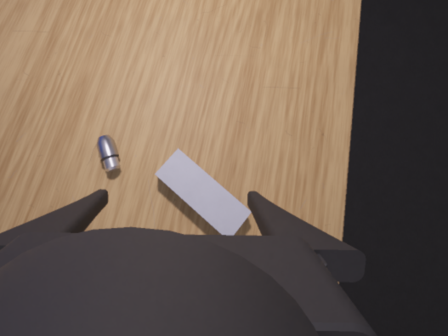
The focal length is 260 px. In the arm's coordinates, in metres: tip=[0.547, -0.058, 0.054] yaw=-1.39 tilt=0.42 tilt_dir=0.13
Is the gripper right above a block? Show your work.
Block: at (203, 193)
Going straight down, the gripper lands at: (183, 201)
Gap right in the picture ≈ 0.020 m
Gap up in the picture ≈ 0.008 m
Picture right, in the arm's axes = (cos(yaw), sin(yaw)) = (cos(-1.39), sin(-1.39)) = (0.180, -0.984)
Picture up, in the arm's axes = (-sin(yaw), cos(yaw)) = (0.984, 0.180)
Move = gap right × picture right + gap up × picture up = 0.020 × (0.180, -0.984) + 0.008 × (0.984, 0.180) = (0.011, -0.018) m
New position = tip + move = (0.547, -0.058) + (0.011, -0.018) = (0.558, -0.076) m
Distance to move = √(0.011² + (-0.018)²) = 0.021 m
Lined up (within 0.02 m)? 0.021 ≥ 0.02, so no
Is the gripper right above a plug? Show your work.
Plug: at (108, 153)
Going straight down, the gripper lands at: (183, 201)
Gap right in the picture ≈ -0.078 m
Gap up in the picture ≈ 0.046 m
Picture right, in the arm's axes = (cos(yaw), sin(yaw)) = (cos(-1.39), sin(-1.39)) = (0.180, -0.984)
Picture up, in the arm's axes = (-sin(yaw), cos(yaw)) = (0.984, 0.180)
Move = gap right × picture right + gap up × picture up = -0.078 × (0.180, -0.984) + 0.046 × (0.984, 0.180) = (0.031, 0.085) m
New position = tip + move = (0.547, -0.058) + (0.031, 0.085) = (0.578, 0.027) m
Distance to move = √(0.031² + 0.085²) = 0.090 m
Lined up (within 0.02 m)? 0.090 ≥ 0.02, so no
